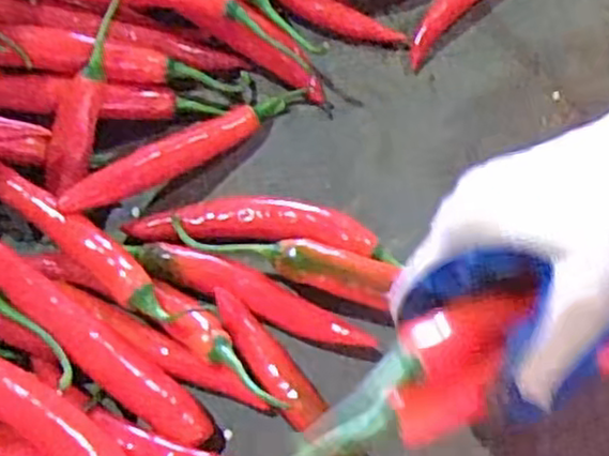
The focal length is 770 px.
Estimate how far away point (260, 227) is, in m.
0.37
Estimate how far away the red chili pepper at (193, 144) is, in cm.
38.7
